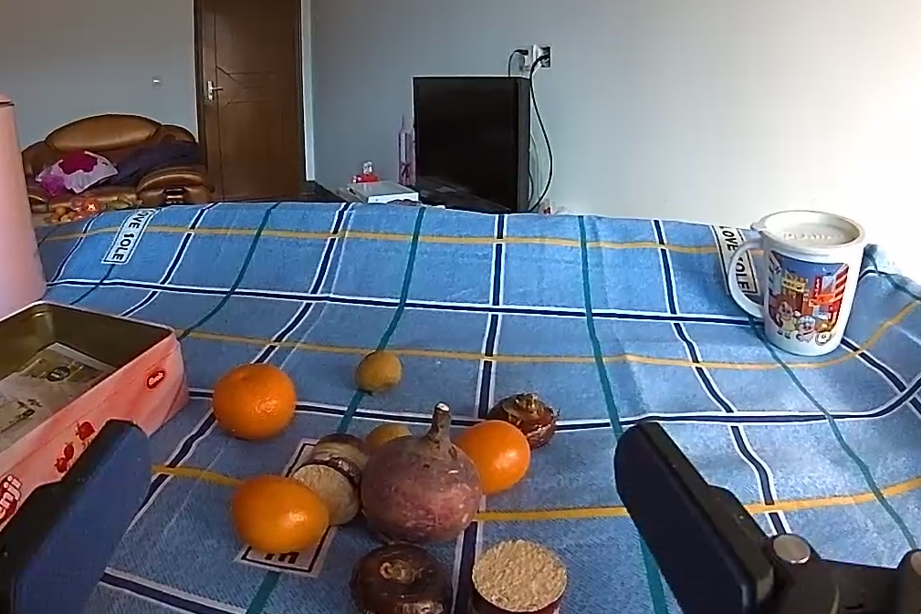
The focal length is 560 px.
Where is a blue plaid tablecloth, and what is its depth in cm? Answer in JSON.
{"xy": [649, 293], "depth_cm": 44.2}
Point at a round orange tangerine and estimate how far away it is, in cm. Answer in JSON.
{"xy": [254, 400], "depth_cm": 28.7}
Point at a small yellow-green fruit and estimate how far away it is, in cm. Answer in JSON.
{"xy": [377, 369], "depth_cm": 33.9}
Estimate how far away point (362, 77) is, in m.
3.316
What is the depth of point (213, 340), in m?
0.410
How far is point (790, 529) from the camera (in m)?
0.192
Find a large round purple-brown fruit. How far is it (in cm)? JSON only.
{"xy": [422, 494], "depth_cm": 20.3}
